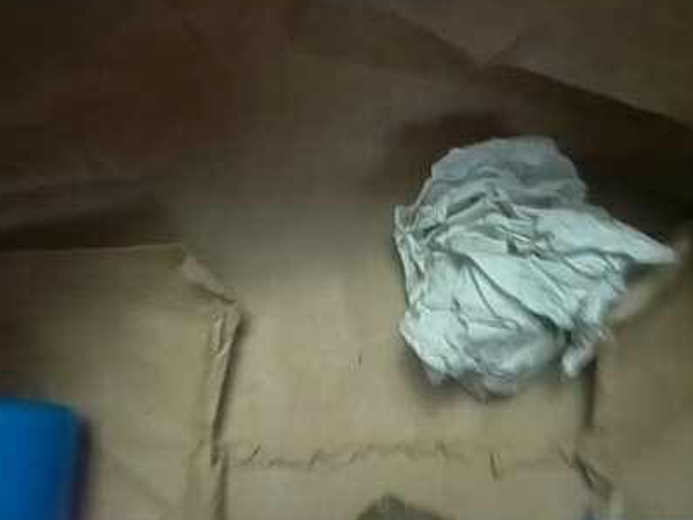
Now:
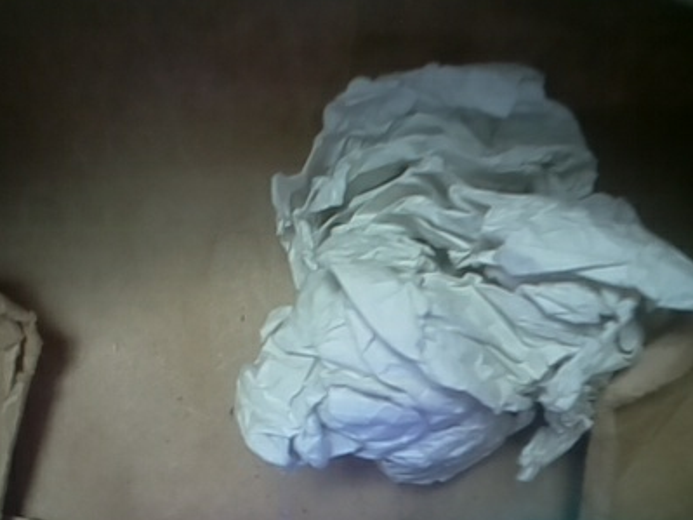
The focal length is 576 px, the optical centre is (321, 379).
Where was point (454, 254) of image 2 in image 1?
[519, 246]
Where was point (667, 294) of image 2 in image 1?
[641, 255]
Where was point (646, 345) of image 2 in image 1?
[628, 287]
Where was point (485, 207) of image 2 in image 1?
[536, 217]
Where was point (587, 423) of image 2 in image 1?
[597, 337]
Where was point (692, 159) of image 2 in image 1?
[637, 184]
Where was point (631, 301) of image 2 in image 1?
[621, 261]
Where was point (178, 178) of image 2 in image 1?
[314, 206]
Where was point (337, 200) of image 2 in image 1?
[442, 219]
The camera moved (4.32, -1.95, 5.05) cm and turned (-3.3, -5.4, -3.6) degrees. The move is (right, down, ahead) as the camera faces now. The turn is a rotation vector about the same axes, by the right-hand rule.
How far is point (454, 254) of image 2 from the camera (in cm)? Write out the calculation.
Same point in image 1: (519, 246)
Lens distortion: small
With the camera's turn undone = (519, 246) rotated by (3.3, 5.4, 3.6) degrees = (595, 220)
Shift in x = 595 - 454 = 141 px
Pixels from centre = 595 - 321 = 274 px
Depth = (focal length * move right - pixels from centre * move ahead) / shift = (576 * 4.32 - 274 * 5.05) / 141 = (2488.32 - 1383.7) / 141 = 1104.62 / 141 = 7.8 cm
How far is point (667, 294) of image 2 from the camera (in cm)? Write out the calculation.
Same point in image 1: (641, 255)
Lens distortion: too large to triangulate
Depth by eye ~ 6.6 cm
